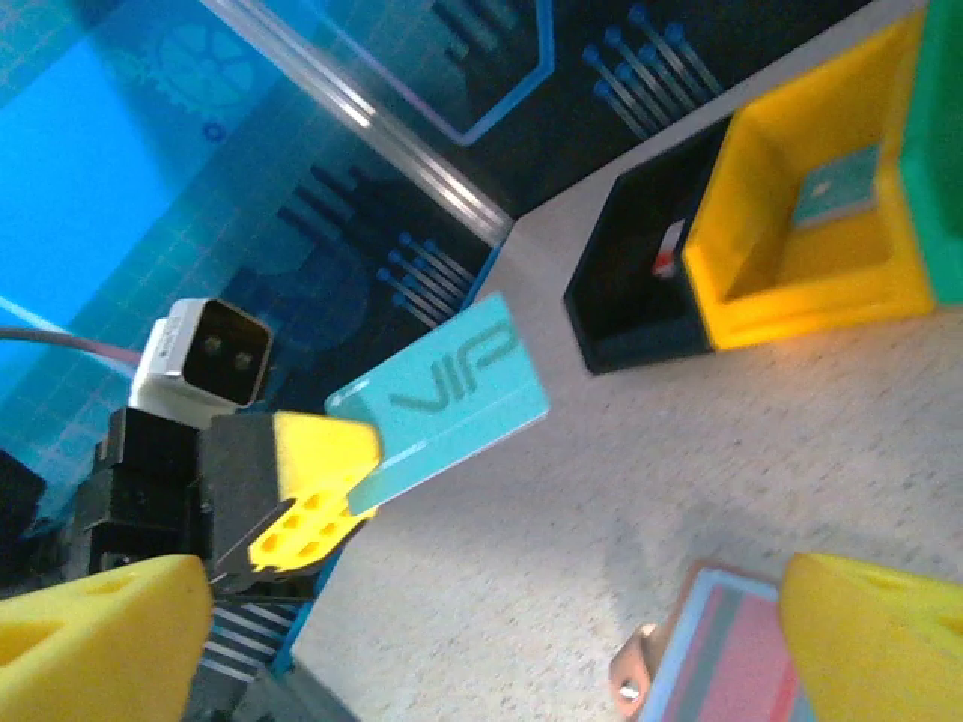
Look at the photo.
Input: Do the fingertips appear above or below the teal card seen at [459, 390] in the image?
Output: below
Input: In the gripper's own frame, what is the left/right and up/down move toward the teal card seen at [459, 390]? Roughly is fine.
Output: left by 11 mm; down by 30 mm
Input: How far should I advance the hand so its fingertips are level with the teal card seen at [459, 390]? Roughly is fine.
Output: 120 mm
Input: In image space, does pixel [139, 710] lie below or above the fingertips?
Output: below
